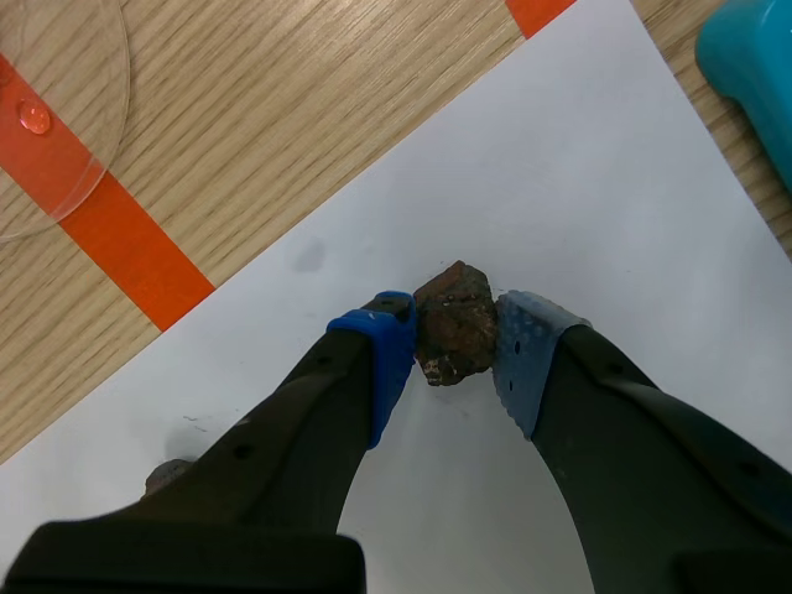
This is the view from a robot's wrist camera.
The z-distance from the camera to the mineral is 129 mm.
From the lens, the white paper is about 116 mm away.
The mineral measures 21 mm across.
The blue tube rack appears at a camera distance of 98 mm.
